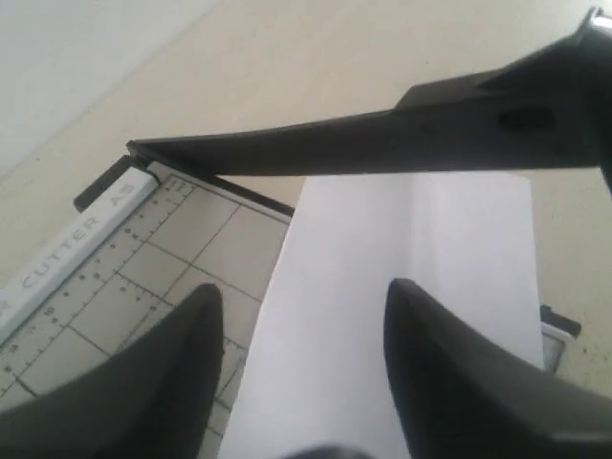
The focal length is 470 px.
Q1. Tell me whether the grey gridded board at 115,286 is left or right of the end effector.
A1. Left.

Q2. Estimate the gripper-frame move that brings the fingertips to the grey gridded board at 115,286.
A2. 8.9 cm left, then 3.9 cm down, then 9.2 cm forward.

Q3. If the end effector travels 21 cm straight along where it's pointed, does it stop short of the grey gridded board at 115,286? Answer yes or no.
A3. No.

